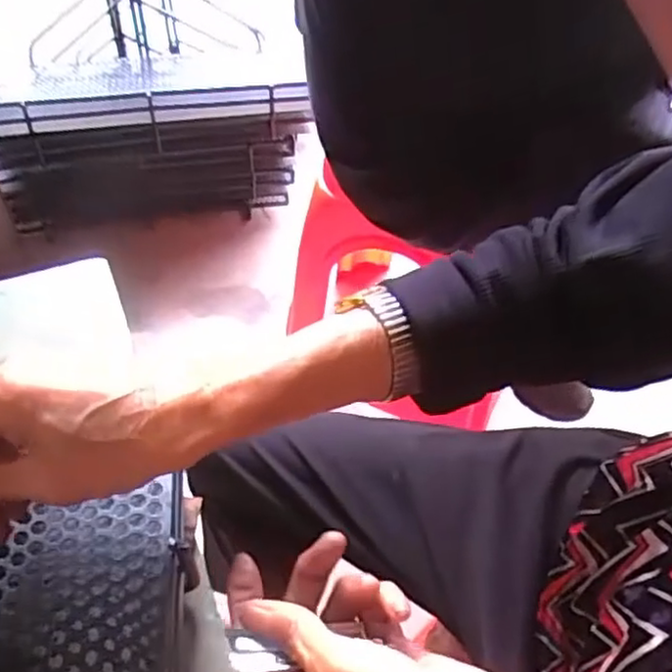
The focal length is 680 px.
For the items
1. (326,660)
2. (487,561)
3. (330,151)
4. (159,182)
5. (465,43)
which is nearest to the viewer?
(326,660)

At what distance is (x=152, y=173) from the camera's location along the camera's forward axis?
4.722 feet

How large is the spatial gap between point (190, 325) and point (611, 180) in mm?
1100

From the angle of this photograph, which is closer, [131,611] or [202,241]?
[131,611]

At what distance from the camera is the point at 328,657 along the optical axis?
26.1cm

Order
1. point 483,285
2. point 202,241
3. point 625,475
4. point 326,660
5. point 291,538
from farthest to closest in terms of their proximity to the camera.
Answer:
point 202,241, point 291,538, point 625,475, point 483,285, point 326,660

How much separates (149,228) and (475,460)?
48.76 inches

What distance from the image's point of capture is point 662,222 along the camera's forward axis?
0.984 feet

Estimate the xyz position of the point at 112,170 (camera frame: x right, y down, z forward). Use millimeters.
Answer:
(-458, -332, 1413)

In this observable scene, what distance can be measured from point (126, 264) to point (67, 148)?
0.338m

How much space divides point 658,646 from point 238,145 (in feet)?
4.141

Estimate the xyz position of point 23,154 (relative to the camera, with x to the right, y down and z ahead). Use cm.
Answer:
(-59.8, -34.2, 131.6)

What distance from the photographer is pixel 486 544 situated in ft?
1.702

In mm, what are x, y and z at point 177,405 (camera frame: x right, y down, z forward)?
(-71, 31, 296)

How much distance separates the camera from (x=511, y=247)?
37.9 cm

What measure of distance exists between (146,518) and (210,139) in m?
1.144

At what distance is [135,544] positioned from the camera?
1.148 feet

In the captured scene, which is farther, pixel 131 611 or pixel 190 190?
pixel 190 190

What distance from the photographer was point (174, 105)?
130.1 centimetres

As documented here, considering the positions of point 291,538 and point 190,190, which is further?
point 190,190

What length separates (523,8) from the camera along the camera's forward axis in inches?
26.73

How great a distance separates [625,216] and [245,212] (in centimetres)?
138.5

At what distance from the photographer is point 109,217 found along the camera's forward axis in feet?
5.022
